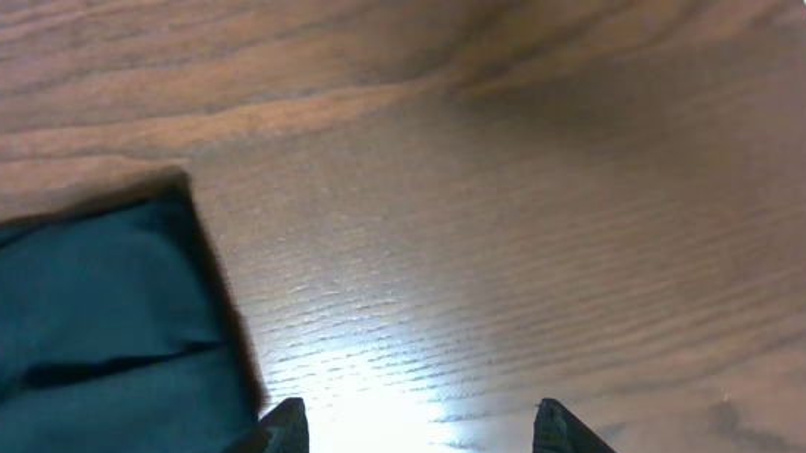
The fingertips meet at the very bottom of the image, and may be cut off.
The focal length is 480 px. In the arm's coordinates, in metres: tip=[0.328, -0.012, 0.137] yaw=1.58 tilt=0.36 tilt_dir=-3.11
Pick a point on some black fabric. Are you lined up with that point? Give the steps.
Black fabric: pixel (106, 403)
Going straight down, the gripper lands at: (426, 311)
Gap right in the picture ≈ -0.163 m
Gap up in the picture ≈ -0.047 m
Picture right, in the arm's axes = (cos(yaw), sin(yaw)) = (cos(1.58), sin(1.58)) = (-0.009, 1.000)
Picture up, in the arm's axes = (-sin(yaw), cos(yaw)) = (-1.000, -0.009)
Move = gap right × picture right + gap up × picture up = -0.163 × (-0.009, 1.000) + (-0.047) × (-1.000, -0.009) = (0.048, -0.163) m
New position = tip + move = (0.328, -0.012) + (0.048, -0.163) = (0.376, -0.175) m
Length of the move = √(0.048² + (-0.163)²) = 0.170 m
Lined up (within 0.02 m)? 0.170 ≥ 0.02, so no
